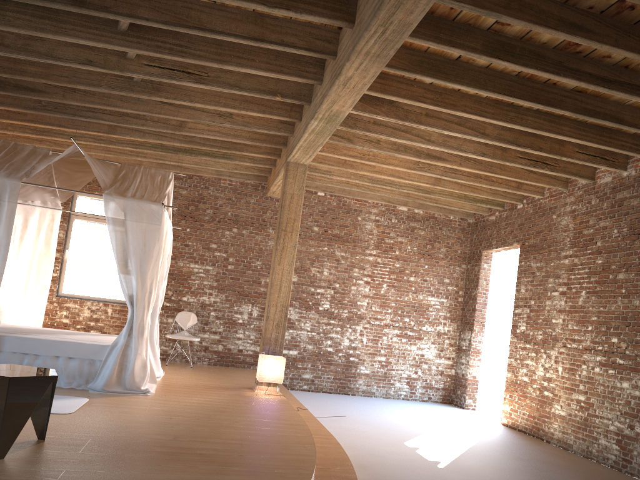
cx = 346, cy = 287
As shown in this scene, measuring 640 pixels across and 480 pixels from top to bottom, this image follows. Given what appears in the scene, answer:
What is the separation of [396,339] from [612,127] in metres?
5.56

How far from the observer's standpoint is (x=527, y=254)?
9003mm

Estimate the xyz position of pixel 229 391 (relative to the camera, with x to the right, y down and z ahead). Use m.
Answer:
(-1.49, 1.31, 6.97)

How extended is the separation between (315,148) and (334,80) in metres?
1.96

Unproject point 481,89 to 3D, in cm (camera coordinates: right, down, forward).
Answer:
(127, -189, 525)

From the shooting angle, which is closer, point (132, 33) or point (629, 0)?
point (629, 0)

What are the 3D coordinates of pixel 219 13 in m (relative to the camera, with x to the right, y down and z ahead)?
(-1.08, -2.31, 4.63)

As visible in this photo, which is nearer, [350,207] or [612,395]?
[612,395]

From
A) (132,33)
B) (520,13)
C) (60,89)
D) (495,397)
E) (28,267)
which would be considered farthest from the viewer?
(495,397)

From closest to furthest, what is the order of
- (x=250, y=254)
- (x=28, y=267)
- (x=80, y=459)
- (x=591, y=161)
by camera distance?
(x=80, y=459)
(x=591, y=161)
(x=28, y=267)
(x=250, y=254)

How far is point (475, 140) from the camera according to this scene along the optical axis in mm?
6599

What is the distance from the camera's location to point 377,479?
4931 mm

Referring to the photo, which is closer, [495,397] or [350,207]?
[350,207]

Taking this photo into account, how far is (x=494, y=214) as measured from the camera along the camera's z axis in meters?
10.2

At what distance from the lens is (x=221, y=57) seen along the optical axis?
5209 mm

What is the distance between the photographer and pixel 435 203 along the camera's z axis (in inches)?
401

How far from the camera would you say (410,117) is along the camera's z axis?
631 centimetres

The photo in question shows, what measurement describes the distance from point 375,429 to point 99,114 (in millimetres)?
5452

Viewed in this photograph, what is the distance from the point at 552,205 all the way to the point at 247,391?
534 centimetres

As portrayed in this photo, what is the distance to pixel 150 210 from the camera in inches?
243

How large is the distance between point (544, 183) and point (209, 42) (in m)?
5.16

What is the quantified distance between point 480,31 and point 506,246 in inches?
217

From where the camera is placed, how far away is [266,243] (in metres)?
10.0
